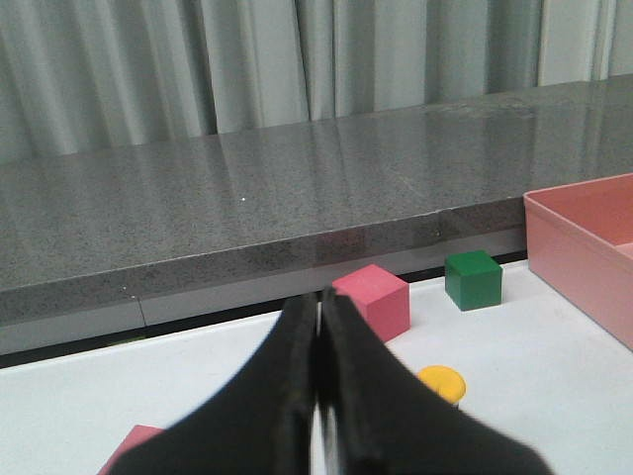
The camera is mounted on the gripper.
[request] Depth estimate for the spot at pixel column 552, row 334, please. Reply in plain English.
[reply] Somewhere near 0.506 metres.
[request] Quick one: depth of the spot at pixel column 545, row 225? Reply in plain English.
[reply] Its depth is about 0.564 metres.
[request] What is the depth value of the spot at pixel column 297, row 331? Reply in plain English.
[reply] It's 0.100 metres away.
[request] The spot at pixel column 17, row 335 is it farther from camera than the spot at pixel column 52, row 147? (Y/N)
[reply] N
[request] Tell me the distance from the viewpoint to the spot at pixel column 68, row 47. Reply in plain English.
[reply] Somewhere near 0.932 metres.
